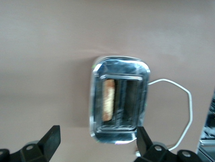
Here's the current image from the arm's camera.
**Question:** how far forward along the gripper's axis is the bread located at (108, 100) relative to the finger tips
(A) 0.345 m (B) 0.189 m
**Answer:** B

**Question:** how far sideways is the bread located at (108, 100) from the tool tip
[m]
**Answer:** right: 0.013 m

